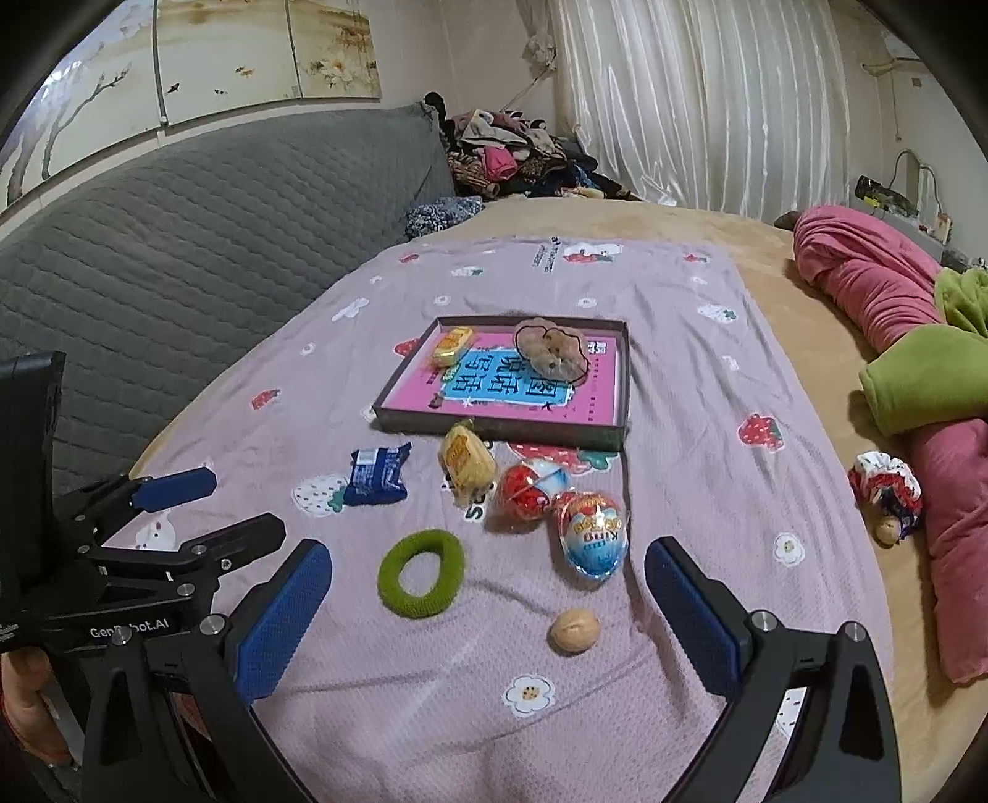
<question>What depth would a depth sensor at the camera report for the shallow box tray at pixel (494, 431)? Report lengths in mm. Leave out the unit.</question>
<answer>424</answer>
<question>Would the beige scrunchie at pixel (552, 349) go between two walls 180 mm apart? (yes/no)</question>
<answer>Yes.</answer>
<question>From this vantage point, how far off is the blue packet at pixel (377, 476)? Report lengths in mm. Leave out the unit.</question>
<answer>380</answer>
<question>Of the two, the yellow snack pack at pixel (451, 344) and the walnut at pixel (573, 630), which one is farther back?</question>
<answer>yellow snack pack</answer>
